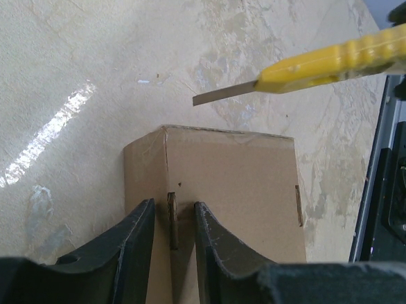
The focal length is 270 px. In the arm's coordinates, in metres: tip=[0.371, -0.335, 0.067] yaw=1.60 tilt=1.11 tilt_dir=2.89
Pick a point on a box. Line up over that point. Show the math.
Box: at (239, 187)
Going straight down, the gripper lands at: (174, 206)
Offset right in the picture ~ 0.042 m
Offset up in the picture ~ 0.013 m
Picture right, in the arm's axes = (cos(yaw), sin(yaw)) = (cos(1.60), sin(1.60)) = (-0.029, 1.000)
Picture up, in the arm's axes = (-sin(yaw), cos(yaw)) = (-1.000, -0.029)
Move = offset right * picture right + offset up * picture up = 0.042 * (-0.029, 1.000) + 0.013 * (-1.000, -0.029) = (-0.014, 0.042) m
Goal = tip + move = (0.371, -0.335) + (-0.014, 0.042) = (0.357, -0.293) m
Length of the move = sqrt((-0.014)**2 + 0.042**2) = 0.044 m
Lined up before the move (within 0.02 m)? 0.044 >= 0.02, so no
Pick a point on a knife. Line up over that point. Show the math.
Knife: at (329, 59)
Going straight down, the gripper lands at: (174, 206)
Offset right in the picture ~ 0.000 m
Offset up in the picture ~ 0.039 m
Picture right, in the arm's axes = (cos(yaw), sin(yaw)) = (cos(1.60), sin(1.60)) = (-0.029, 1.000)
Picture up, in the arm's axes = (-sin(yaw), cos(yaw)) = (-1.000, -0.029)
Move = offset right * picture right + offset up * picture up = 0.000 * (-0.029, 1.000) + 0.039 * (-1.000, -0.029) = (-0.039, -0.001) m
Goal = tip + move = (0.371, -0.335) + (-0.039, -0.001) = (0.332, -0.336) m
Length of the move = sqrt((-0.039)**2 + (-0.001)**2) = 0.039 m
Lined up before the move (within 0.02 m)? 0.039 >= 0.02, so no
